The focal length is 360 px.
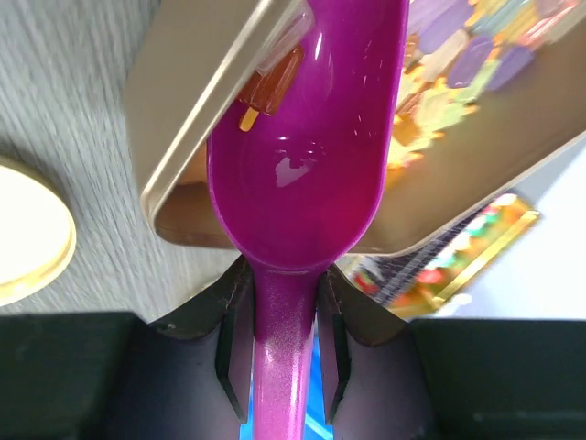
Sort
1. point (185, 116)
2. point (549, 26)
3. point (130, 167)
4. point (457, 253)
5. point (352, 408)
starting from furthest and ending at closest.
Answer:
point (457, 253)
point (549, 26)
point (130, 167)
point (185, 116)
point (352, 408)

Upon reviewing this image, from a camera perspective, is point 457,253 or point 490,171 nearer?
point 490,171

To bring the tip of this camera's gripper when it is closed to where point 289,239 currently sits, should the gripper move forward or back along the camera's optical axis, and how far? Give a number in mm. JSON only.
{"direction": "back", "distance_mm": 29}

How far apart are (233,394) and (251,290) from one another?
0.119 feet

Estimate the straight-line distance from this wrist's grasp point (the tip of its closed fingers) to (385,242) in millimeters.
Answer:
117

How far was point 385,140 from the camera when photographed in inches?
4.49

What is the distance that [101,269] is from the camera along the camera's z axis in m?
0.202

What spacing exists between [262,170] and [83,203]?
9.8 centimetres

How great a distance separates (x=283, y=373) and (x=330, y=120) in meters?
0.091

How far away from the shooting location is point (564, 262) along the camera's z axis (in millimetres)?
539

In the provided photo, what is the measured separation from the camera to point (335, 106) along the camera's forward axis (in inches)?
4.77

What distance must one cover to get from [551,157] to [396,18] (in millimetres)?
148

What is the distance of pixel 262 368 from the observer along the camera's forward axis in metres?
0.130

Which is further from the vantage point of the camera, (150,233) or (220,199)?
(150,233)

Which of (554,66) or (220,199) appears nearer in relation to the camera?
(220,199)

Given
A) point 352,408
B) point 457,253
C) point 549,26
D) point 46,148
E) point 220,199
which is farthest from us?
point 457,253

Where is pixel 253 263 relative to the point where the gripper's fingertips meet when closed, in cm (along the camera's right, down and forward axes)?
(-1.1, -0.4, -3.2)

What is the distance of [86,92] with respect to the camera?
13.6 centimetres

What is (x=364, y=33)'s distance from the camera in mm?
109

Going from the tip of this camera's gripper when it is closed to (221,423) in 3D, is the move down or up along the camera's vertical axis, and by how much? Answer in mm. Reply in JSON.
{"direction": "down", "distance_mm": 26}

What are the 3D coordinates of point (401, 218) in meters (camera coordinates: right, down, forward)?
(0.074, -0.001, 0.247)

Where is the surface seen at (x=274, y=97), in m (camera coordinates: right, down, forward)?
(-0.007, -0.039, 0.115)

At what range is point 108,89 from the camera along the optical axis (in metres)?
0.139

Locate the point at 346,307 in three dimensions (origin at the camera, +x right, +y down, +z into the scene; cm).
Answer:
(1.3, 2.2, 8.8)

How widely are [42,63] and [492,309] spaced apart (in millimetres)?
757

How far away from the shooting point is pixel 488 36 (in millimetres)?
183

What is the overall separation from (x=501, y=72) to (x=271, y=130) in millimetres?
165
